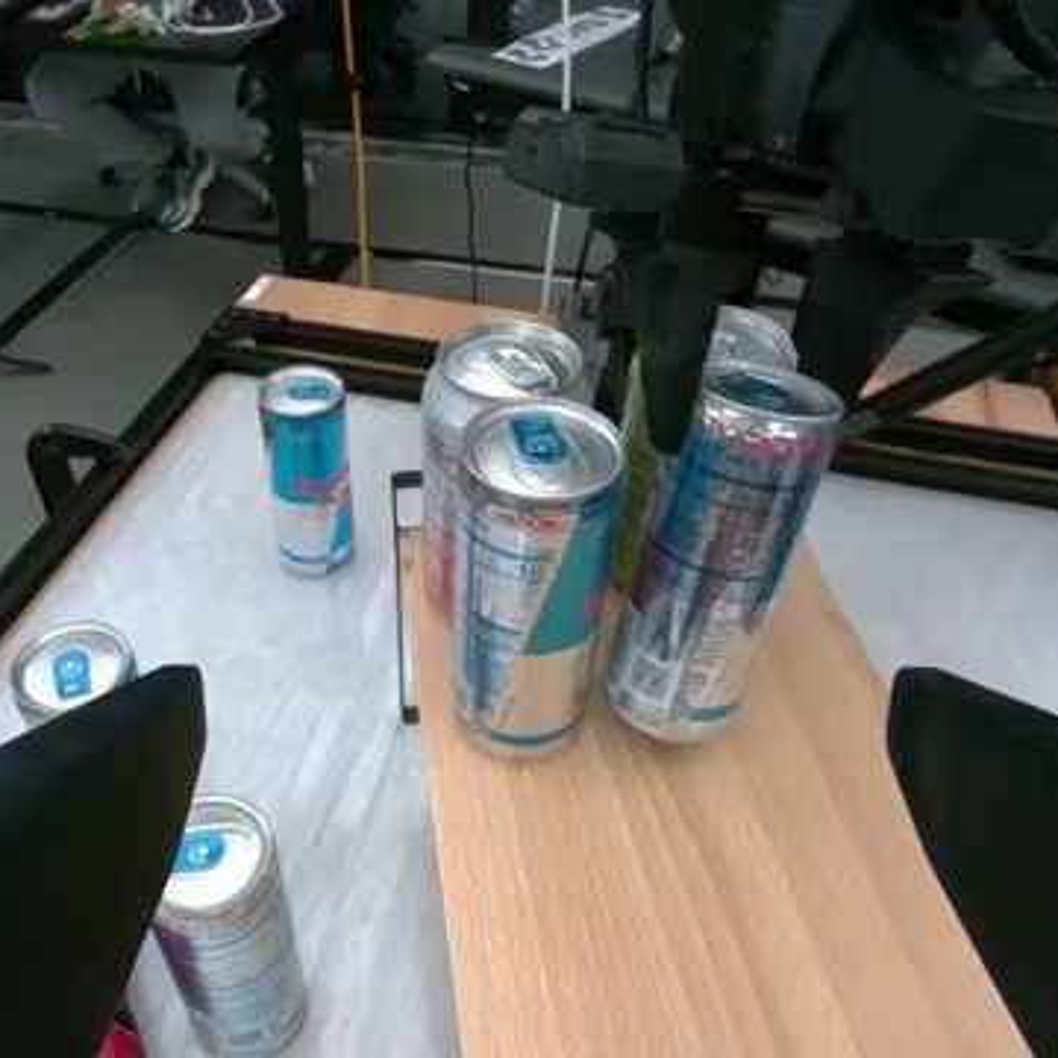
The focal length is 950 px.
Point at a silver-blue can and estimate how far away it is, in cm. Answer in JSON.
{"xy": [304, 392], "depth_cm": 57.6}
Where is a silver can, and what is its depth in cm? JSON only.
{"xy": [224, 927], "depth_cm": 34.5}
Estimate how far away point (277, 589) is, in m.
0.641
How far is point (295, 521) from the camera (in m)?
0.616
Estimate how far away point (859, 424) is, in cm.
70.6
